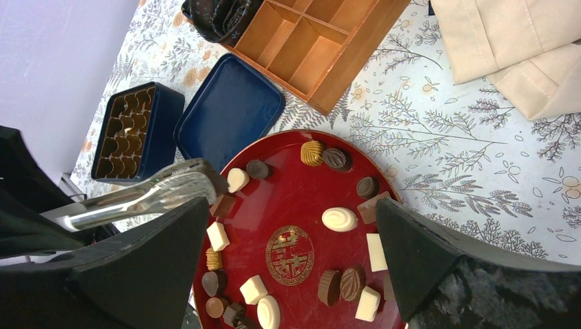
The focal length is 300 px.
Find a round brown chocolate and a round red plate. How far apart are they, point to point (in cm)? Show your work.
Round brown chocolate: pixel (214, 277), depth ≈ 39.0 cm
Round red plate: pixel (281, 203), depth ≈ 38.0 cm
Gap in the image plane ≈ 13.3 cm
Depth gap = 39.0 - 38.0 = 1.0 cm
Total distance = √(gap in the image plane² + depth gap²) = √(13.3² + 1.0²) = 13.3 cm
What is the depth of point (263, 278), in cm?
37.0
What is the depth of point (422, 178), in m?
0.296
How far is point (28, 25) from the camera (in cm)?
67.6
